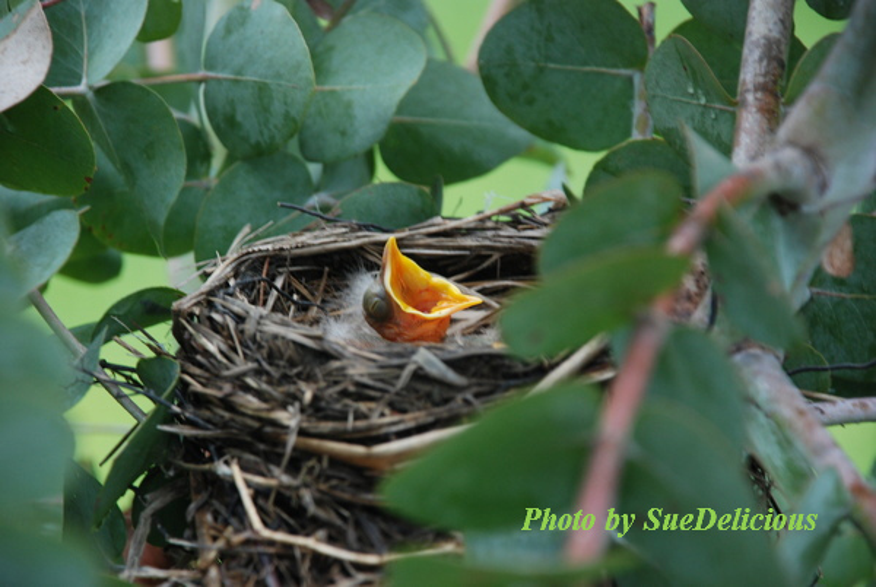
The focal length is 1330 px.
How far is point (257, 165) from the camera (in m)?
0.527
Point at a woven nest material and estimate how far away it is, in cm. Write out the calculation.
Position in the image: (333, 394)
Endpoints: (196, 567), (540, 196)
Span in pixels = √((540 - 196)² + (567 - 196)²) = 506 px
Actual span ≈ 15.0 cm
Depth = focal length × actual span / span in pixels = 1330 × 15.0 / 506 = 39.4 cm
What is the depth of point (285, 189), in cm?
53.5
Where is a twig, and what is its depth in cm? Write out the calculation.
Position in the image: (313, 542)
Endpoints: (246, 510), (459, 551)
Span in pixels = √((459 - 246)² + (551 - 510)²) = 217 px
Actual span ≈ 5.9 cm
Depth = focal length × actual span / span in pixels = 1330 × 5.9 / 217 = 36.2 cm
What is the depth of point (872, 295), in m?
0.448
